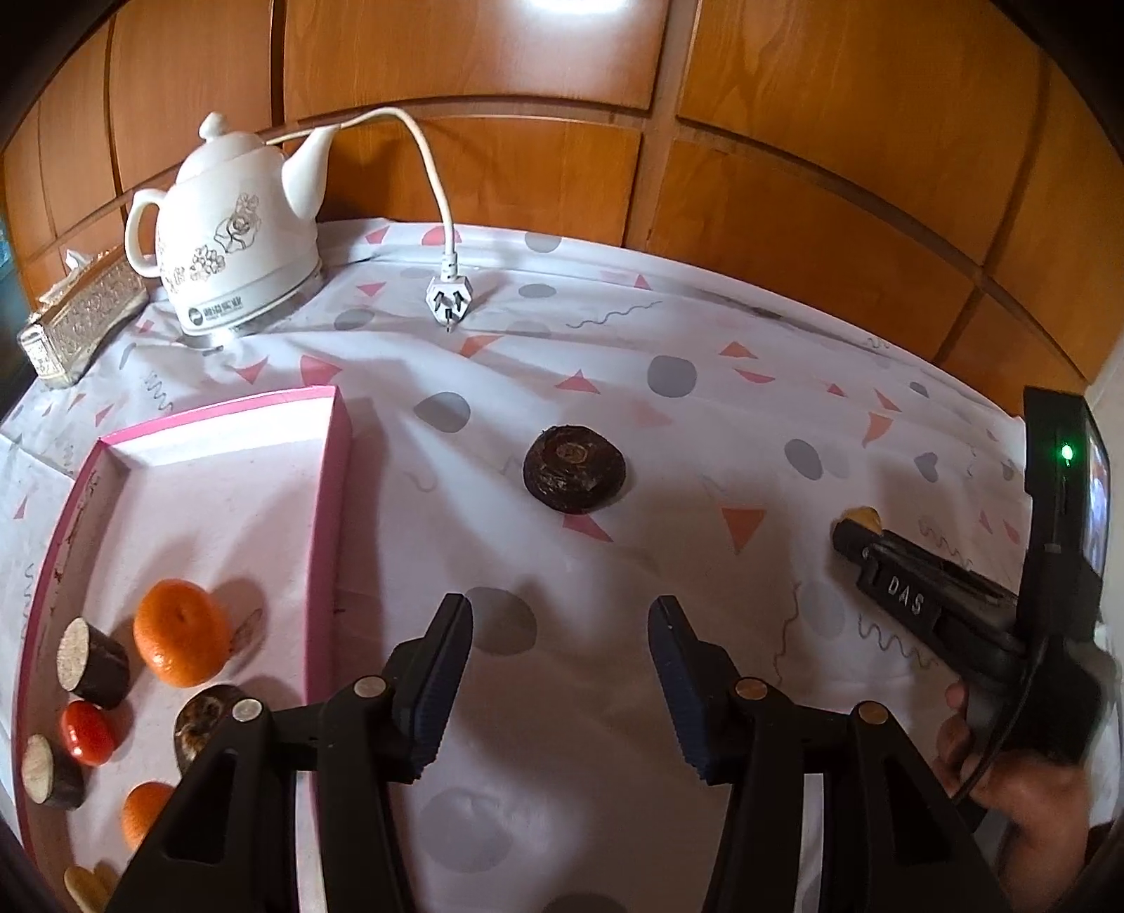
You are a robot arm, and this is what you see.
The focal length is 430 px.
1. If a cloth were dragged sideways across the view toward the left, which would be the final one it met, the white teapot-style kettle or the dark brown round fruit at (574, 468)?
the white teapot-style kettle
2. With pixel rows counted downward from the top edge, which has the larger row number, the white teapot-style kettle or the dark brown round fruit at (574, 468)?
the dark brown round fruit
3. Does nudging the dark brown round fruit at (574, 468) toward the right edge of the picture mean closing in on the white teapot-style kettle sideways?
no
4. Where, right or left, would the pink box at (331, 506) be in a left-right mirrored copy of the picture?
right
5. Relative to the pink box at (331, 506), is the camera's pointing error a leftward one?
no
